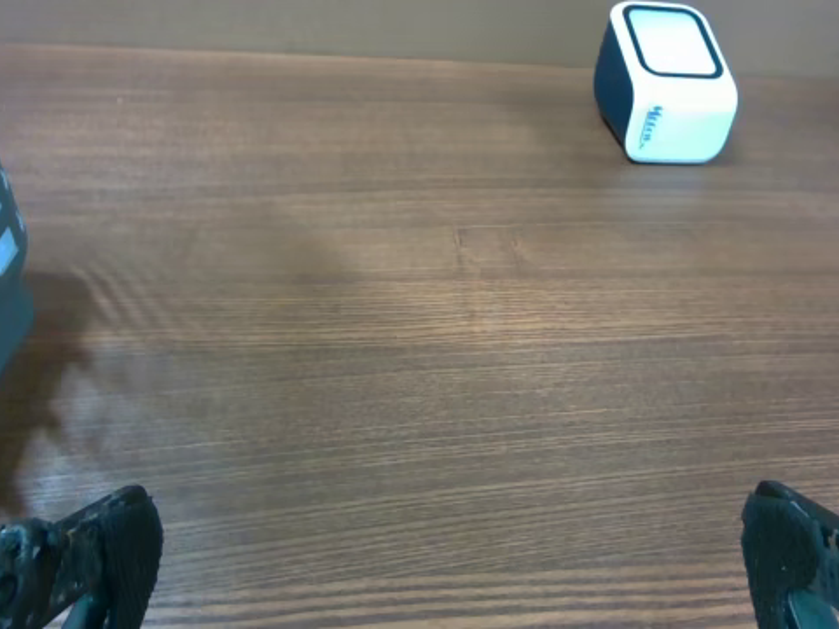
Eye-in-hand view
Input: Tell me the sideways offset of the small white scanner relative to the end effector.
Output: 159 millimetres to the right
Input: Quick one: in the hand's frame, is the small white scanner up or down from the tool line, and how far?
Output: 39 millimetres up
